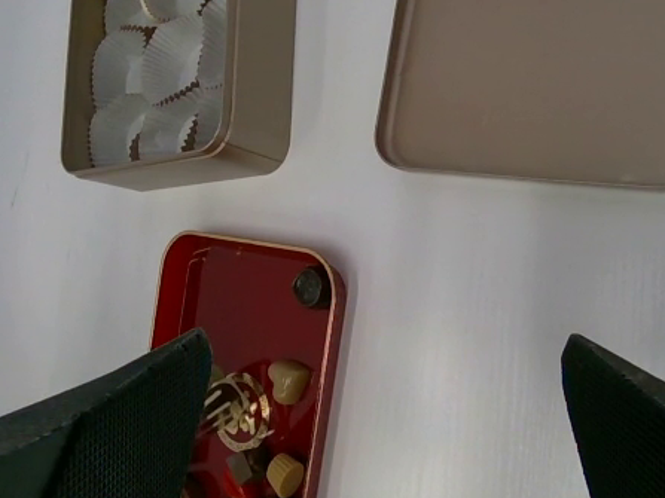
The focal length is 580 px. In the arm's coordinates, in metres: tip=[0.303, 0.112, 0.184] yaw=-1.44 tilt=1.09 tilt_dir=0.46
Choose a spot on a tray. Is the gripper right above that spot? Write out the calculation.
Tray: pixel (235, 290)
Spot straight below the gripper: (572, 348)
Error right in the image ≈ -0.236 m
Error up in the image ≈ 0.040 m
Image right, in the arm's axes = (cos(yaw), sin(yaw)) = (cos(-1.44), sin(-1.44)) = (0.130, -0.991)
Image up, in the arm's axes = (-sin(yaw), cos(yaw)) = (0.991, 0.130)
Move = error right × image right + error up × image up = -0.236 × (0.130, -0.991) + 0.040 × (0.991, 0.130) = (0.009, 0.239) m
New position = tip + move = (0.303, 0.112) + (0.009, 0.239) = (0.312, 0.351) m
Distance to move = √(0.009² + 0.239²) = 0.239 m
Lined up (within 0.02 m)? 0.239 ≥ 0.02, so no
